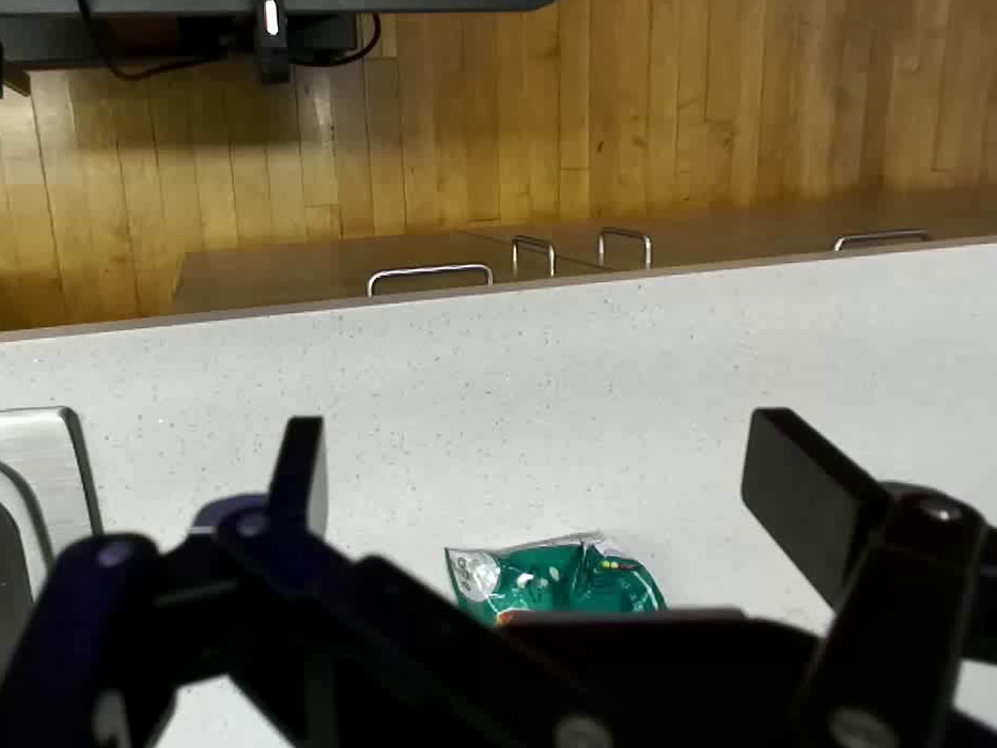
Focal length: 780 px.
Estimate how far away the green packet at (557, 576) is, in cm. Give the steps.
Actual size ≈ 13.9 cm
Endpoints: (452, 586), (646, 569)
Apparent size = √((646 - 452)² + (586 - 569)²) = 195 px
Depth = focal length · actual size / apparent size = 780 · 13.9 / 195 = 55.6 cm
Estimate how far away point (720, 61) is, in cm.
143.3
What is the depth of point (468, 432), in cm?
54.1
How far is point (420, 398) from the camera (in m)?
0.53
